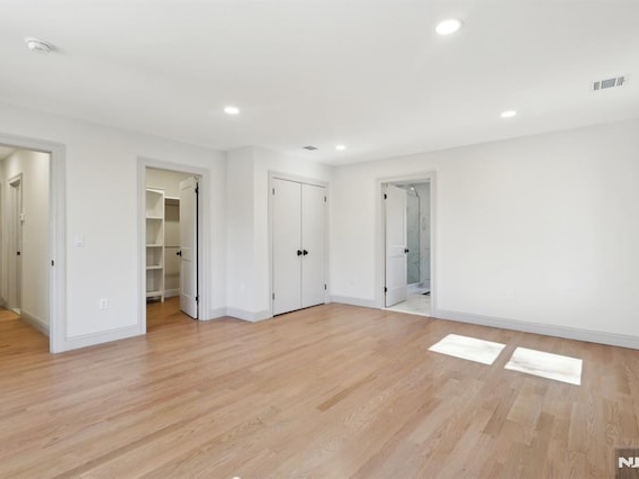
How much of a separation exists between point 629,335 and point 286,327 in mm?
3952

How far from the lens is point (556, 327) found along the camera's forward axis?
4.18 m

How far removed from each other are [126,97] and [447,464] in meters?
3.79

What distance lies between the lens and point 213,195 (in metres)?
5.18

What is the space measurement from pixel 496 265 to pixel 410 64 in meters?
3.14

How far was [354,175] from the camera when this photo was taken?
6.13 m

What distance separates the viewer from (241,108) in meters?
3.52

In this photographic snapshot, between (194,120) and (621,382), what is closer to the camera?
(621,382)

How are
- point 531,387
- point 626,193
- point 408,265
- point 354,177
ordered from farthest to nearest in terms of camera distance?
point 408,265
point 354,177
point 626,193
point 531,387

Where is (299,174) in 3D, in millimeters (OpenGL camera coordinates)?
(-321, 1065, -5738)

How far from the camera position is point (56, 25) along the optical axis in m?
2.14

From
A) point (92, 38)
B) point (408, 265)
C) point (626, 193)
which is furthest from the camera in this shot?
point (408, 265)

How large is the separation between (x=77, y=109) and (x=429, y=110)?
3.57 metres

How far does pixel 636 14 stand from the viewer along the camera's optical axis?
6.47ft

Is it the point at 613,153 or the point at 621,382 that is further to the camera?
the point at 613,153

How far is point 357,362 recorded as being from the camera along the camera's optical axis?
11.2 ft

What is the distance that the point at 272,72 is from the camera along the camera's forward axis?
2746 mm

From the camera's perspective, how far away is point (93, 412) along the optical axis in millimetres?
2485

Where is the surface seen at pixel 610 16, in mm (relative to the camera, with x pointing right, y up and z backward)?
(1693, 1300, -1996)

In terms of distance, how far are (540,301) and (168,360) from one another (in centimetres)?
437

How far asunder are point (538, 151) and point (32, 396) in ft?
18.6

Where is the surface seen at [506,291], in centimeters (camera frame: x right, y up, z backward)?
(248, -69, -456)

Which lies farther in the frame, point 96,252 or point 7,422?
point 96,252
